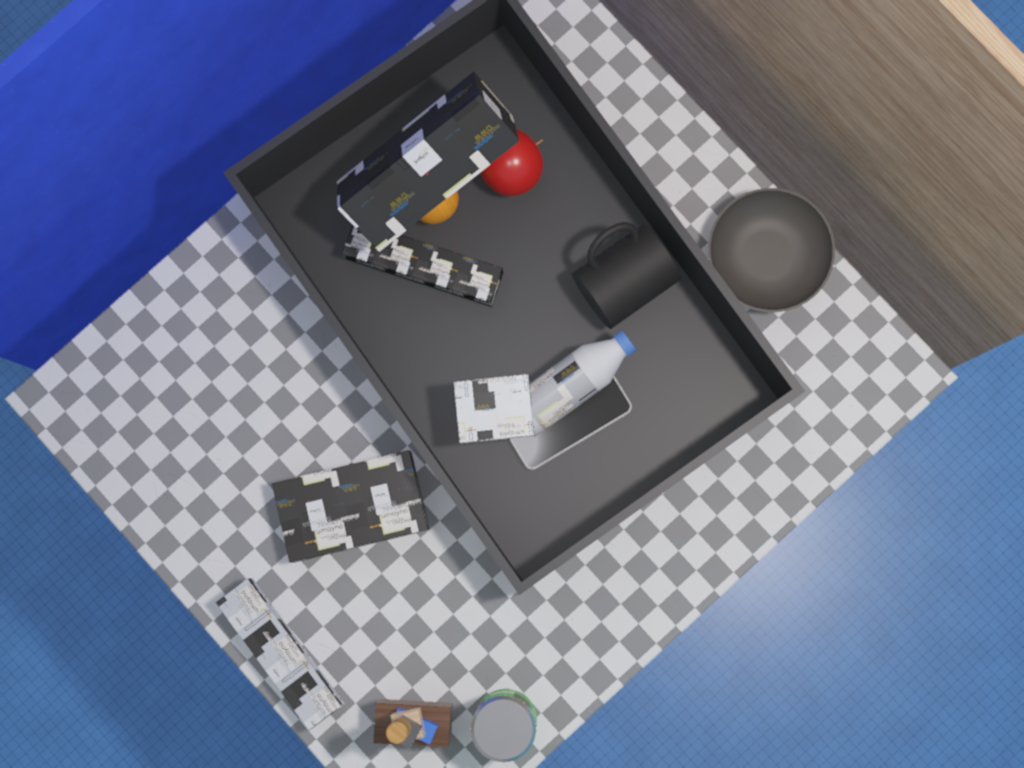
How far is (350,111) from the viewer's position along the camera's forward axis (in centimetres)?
191.0

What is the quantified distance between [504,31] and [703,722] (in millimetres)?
1176

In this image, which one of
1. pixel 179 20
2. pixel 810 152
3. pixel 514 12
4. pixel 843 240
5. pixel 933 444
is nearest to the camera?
pixel 179 20

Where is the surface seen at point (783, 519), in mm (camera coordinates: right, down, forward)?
(327, 163, 1910)

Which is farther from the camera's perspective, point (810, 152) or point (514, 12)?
point (810, 152)

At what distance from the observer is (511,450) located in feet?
6.314

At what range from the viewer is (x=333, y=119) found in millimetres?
1897

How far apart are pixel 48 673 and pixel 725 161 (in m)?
1.406

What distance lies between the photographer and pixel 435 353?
1940 millimetres

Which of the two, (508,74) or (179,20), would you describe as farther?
(508,74)

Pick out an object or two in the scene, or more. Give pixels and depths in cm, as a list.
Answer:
- box [428, 266]: 191.3 cm
- bottle [576, 379]: 185.7 cm

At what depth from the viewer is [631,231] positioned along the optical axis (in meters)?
1.863

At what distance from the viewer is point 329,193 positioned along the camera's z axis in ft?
6.451

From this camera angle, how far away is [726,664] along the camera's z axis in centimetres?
255.1

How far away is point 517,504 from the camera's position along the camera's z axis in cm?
191.7

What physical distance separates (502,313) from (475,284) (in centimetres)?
5.8

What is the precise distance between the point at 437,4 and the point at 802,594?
1094 mm

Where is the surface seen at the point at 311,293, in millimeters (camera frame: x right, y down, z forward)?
(-232, -105, 1834)
